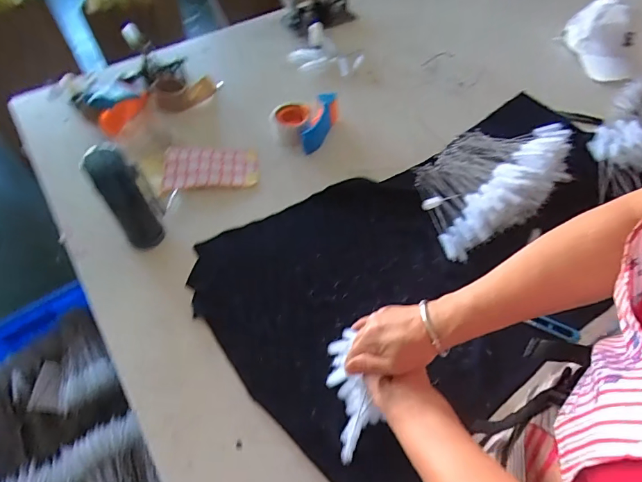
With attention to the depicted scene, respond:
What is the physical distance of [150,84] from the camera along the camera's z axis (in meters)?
1.112

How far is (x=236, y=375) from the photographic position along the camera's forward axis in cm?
62.8

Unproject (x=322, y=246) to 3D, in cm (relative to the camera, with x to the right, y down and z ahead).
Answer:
(0.2, 1.1, 76.0)

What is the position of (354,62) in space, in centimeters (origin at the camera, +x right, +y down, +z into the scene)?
(8.9, -47.8, 110.7)

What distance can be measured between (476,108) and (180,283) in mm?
802

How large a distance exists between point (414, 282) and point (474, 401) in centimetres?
20.8

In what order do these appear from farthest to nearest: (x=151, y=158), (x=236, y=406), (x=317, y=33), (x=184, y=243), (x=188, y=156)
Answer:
(x=317, y=33) → (x=151, y=158) → (x=188, y=156) → (x=184, y=243) → (x=236, y=406)

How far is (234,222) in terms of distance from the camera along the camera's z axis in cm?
81.8

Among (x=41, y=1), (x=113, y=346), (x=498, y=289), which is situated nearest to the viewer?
(x=498, y=289)

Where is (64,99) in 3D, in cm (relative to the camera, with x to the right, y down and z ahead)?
(-66.4, -36.5, 106.7)

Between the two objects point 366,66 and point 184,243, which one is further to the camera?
point 366,66

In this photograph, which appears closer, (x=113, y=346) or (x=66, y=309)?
(x=113, y=346)

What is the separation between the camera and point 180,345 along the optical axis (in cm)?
66.4

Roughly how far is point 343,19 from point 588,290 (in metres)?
1.230

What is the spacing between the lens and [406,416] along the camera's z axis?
397 millimetres

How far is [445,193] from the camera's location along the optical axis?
2.625 ft

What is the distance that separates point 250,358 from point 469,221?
45.5 cm

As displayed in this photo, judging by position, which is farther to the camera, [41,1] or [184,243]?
[41,1]

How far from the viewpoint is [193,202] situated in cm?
83.0

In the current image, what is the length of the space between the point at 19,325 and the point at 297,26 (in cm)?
113.2

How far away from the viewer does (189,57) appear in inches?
47.63

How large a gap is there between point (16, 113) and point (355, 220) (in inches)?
40.61

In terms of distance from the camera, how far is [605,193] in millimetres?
830
